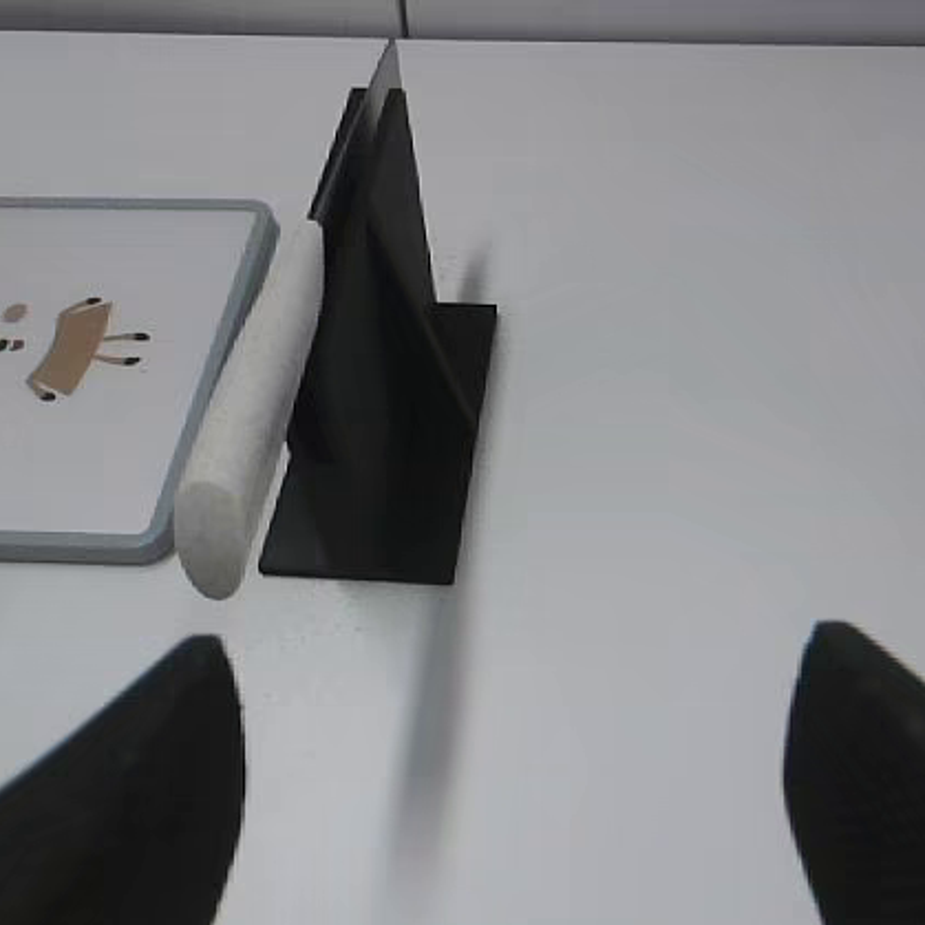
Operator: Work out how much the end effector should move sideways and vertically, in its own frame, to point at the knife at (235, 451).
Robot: Shift 7.0 centimeters left and 3.3 centimeters down.
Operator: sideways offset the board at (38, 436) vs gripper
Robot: Should be 20.4 centimeters left.
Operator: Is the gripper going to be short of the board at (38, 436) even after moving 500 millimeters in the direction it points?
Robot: No
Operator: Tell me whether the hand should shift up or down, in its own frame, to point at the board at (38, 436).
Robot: You'd move down.
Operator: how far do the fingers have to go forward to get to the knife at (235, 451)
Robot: The knife at (235, 451): 15.9 centimeters.
